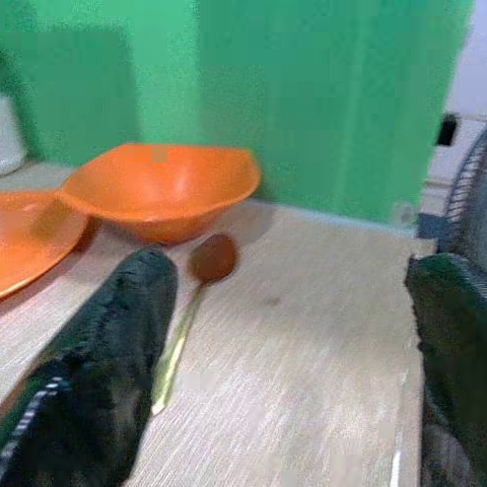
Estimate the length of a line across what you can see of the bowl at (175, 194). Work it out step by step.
Real size ≈ 16.6 cm
Edge pixels: (60, 189), (244, 198)
Apparent size = √((244 - 60)² + (198 - 189)²) = 184 px
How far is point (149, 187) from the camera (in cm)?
45.8
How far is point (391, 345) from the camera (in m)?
0.307
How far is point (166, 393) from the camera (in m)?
0.261
